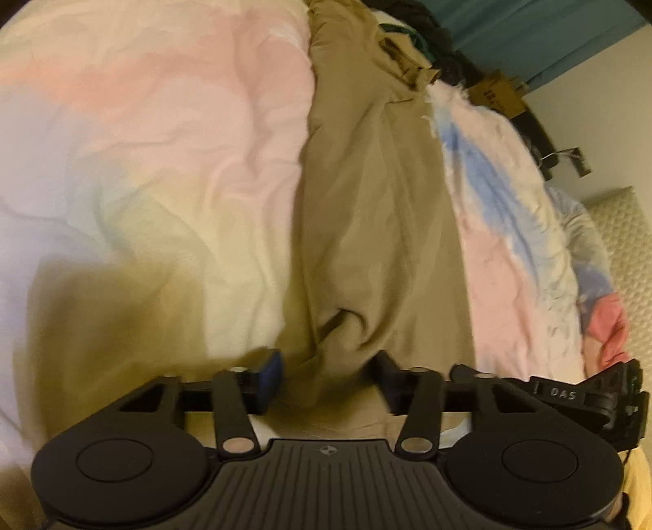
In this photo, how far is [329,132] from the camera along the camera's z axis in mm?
237

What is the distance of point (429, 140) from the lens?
13.90 inches

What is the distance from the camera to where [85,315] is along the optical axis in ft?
0.40

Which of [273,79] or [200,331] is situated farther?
[273,79]

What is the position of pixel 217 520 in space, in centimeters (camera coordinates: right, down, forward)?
(-1.9, 4.0, 3.8)

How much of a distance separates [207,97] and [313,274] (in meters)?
0.17

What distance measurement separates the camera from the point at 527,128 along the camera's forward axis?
1328 millimetres

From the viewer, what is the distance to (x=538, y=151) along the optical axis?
1.33 metres

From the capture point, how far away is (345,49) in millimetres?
302

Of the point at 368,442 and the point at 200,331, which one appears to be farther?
the point at 200,331

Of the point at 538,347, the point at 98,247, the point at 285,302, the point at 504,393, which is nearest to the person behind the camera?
the point at 504,393

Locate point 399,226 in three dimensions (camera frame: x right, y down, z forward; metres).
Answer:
(0.056, -0.049, 0.240)

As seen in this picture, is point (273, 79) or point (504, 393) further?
point (273, 79)

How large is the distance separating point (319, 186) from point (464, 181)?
331 millimetres

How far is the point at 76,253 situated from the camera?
0.407ft

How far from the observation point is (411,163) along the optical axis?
30.0cm

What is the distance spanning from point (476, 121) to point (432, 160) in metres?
0.42

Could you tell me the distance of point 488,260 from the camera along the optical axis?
0.40m

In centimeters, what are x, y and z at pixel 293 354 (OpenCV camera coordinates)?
(-2.3, 4.2, 18.6)

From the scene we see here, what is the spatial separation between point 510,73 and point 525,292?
73.05 inches

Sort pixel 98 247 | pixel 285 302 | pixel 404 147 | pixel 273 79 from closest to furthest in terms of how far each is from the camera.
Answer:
pixel 98 247
pixel 285 302
pixel 273 79
pixel 404 147

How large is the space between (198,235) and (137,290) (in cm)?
5.0

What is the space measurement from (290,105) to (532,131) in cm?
179.0
